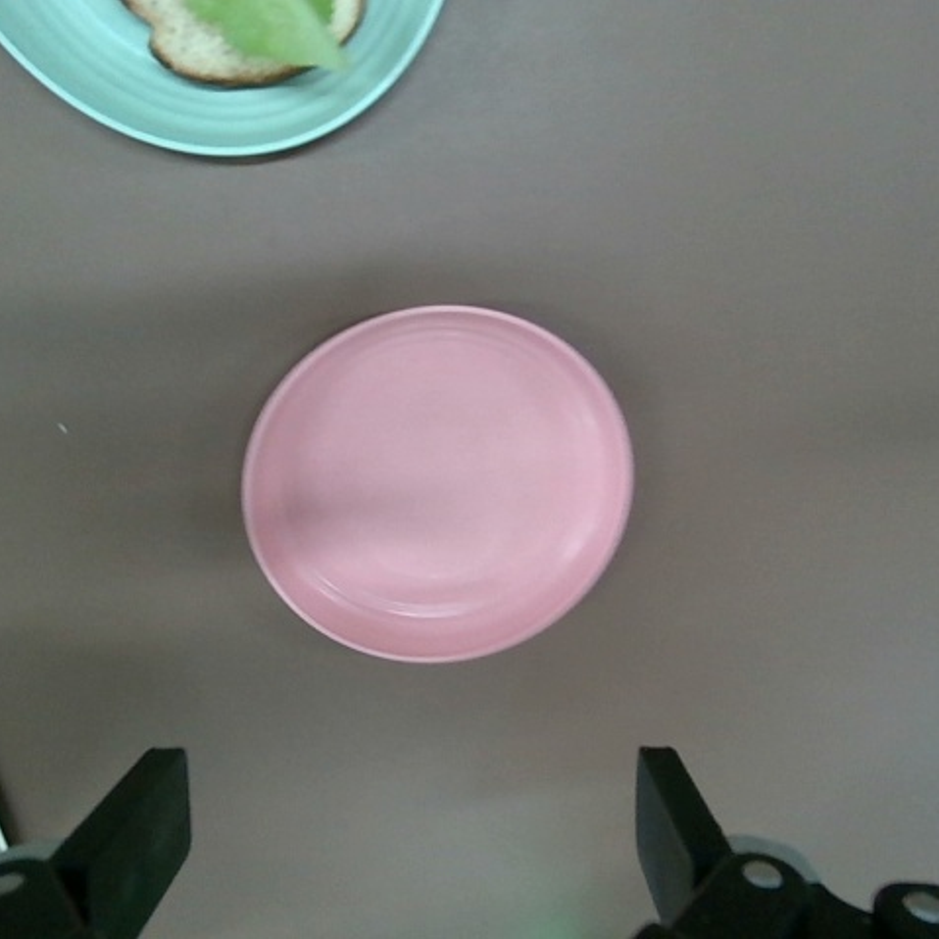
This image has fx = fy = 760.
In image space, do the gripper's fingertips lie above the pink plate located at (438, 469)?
No.
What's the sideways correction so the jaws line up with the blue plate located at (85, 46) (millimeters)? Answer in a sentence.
Taken left-right from the claw, the blue plate located at (85, 46) is located 141 mm to the left.
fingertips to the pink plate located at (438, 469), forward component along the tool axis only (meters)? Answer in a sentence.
For the fingertips to be even with the pink plate located at (438, 469), the arm must advance 0.247 m.
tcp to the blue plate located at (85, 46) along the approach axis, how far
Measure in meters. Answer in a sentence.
Projected onto the approach axis, the distance from the fingertips to the blue plate located at (85, 46) comes to 0.156 m.
